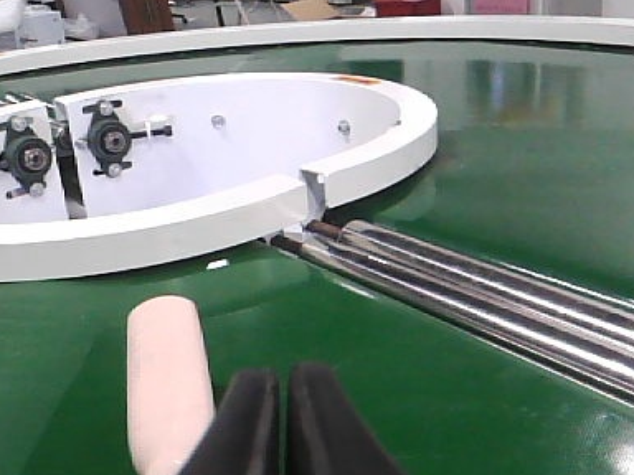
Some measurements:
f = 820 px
> What is the distance between the spot at pixel (539, 42) and the spot at pixel (175, 272), measured point to point (inches)?
40
> is the spot at pixel (512, 253) more distant from the lens than the spot at pixel (370, 467)
yes
> What's the distance from my viewpoint to the spot at pixel (539, 42) (inches)?
56
> Does the camera see the spot at pixel (515, 416) at a greater distance than the spot at pixel (175, 272)?
no
> distance from camera to the spot at pixel (276, 271) (inches)?
24
